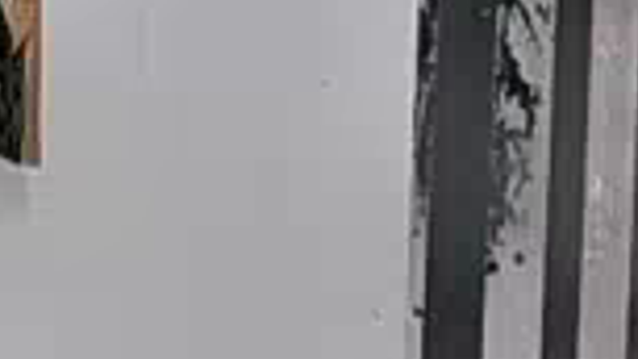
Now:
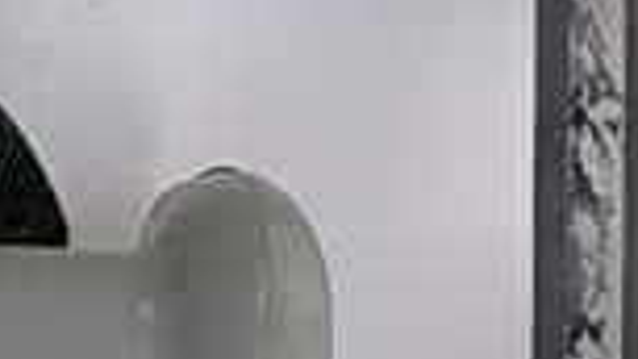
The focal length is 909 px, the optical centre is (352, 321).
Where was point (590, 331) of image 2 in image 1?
[513, 221]
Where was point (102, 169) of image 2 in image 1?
out of view
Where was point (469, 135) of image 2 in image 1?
out of view
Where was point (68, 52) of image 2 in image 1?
out of view
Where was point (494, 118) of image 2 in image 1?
out of view
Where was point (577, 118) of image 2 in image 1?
out of view
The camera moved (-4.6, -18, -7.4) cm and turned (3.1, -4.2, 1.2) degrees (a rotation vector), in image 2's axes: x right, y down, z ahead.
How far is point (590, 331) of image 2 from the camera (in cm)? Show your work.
Same point in image 1: (513, 221)
Lens distortion: small
Without the rotation = (513, 221) rotated by (-3.1, 4.2, -1.2) degrees = (580, 265)
Parallax in y = 265 - 331 = -66 px
Pixels from centre = 265 - 321 = -56 px
Depth = (focal length × move down - pixels from centre × move ahead) / parallax = (909 × (-18) - (-56) × (-7.4)) / (-66) = (-16362 - 414.4) / (-66) = -16776.4 / (-66) = 254.2 cm
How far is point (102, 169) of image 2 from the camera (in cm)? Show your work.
Same point in image 1: out of view, so can't triangulate
Depth ≈ 33.4 cm
